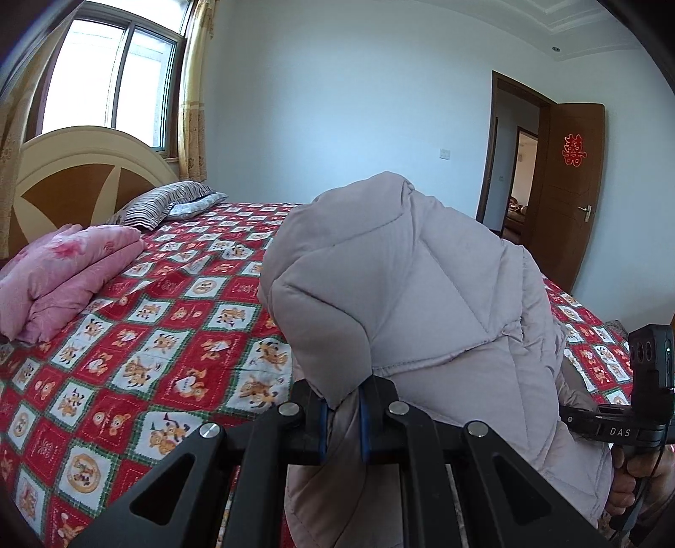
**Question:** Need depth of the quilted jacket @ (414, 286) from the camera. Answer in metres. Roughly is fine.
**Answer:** roughly 0.12 m

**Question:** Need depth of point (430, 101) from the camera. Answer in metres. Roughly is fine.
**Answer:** roughly 1.73 m

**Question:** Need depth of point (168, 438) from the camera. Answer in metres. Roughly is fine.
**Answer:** roughly 0.21 m

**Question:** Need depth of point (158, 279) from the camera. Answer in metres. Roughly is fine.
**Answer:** roughly 0.49 m

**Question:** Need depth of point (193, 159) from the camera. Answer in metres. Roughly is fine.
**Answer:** roughly 1.42 m

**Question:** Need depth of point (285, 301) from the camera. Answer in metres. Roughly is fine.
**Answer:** roughly 0.09 m

